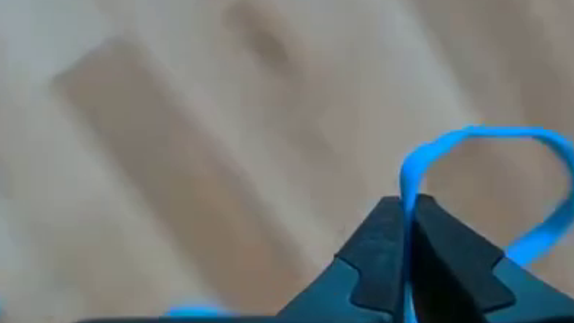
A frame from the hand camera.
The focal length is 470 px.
Operator: The spot at pixel (70,38) or the spot at pixel (555,102): which one is farther away from the camera? Answer in a sentence.
Robot: It's the spot at pixel (70,38).
Operator: The spot at pixel (69,124) or the spot at pixel (545,24): which one is farther away from the camera? Answer in a sentence.
Robot: It's the spot at pixel (69,124).
Operator: If I'm looking through this camera, how far away is the spot at pixel (111,72), in centimetres? Tell me briefly.
Robot: 18.9 cm from the camera.
